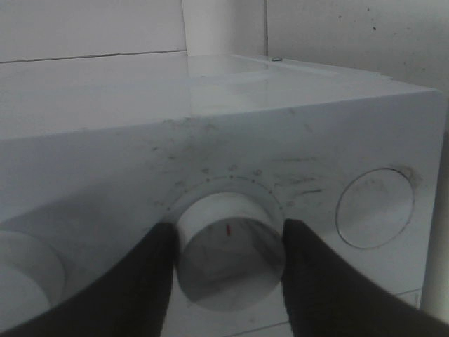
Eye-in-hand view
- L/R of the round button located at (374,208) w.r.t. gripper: Right.
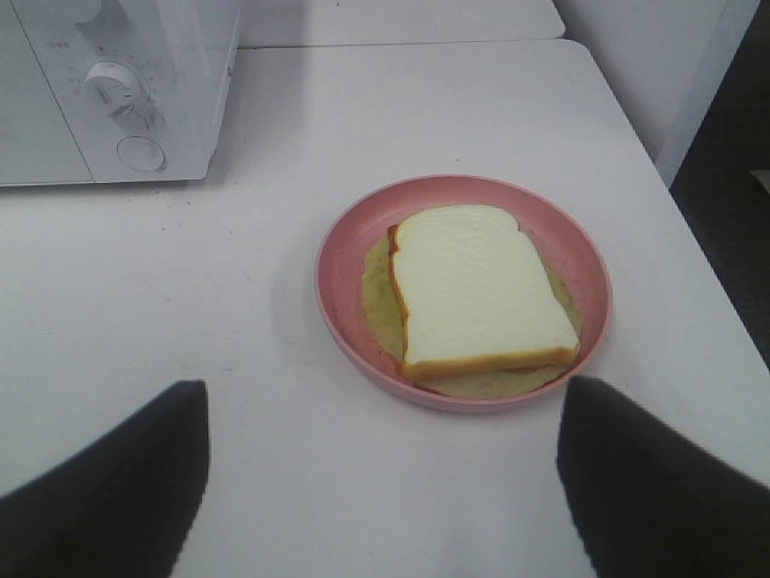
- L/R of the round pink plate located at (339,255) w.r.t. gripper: Left.
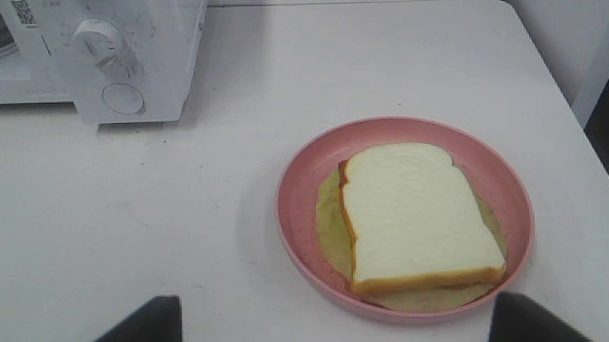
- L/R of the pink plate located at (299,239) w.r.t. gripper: Left.
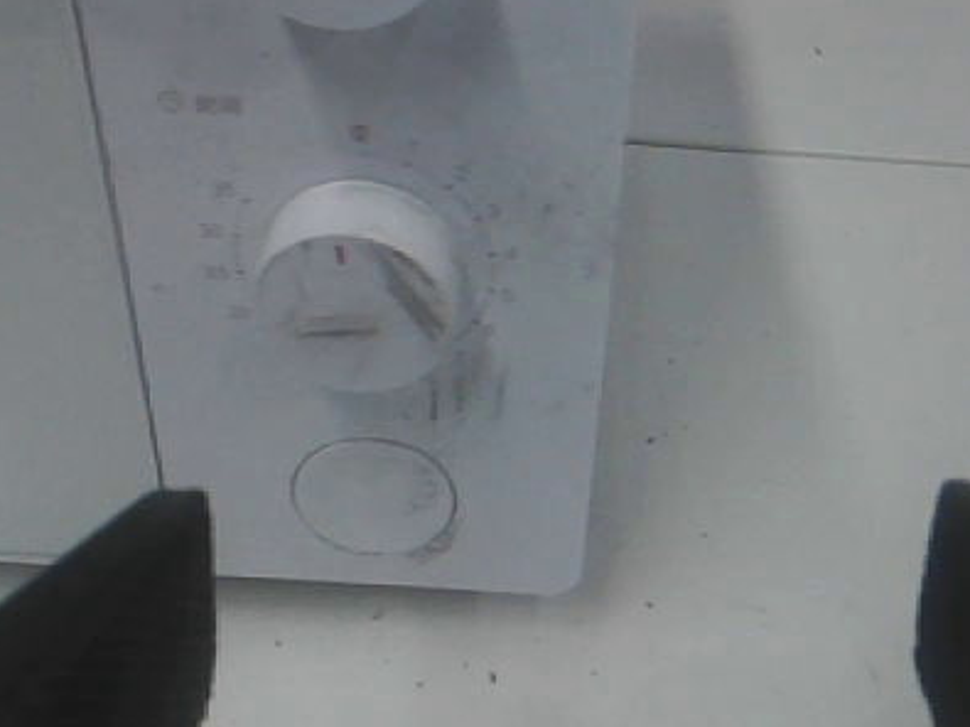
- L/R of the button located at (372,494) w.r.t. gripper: Left.
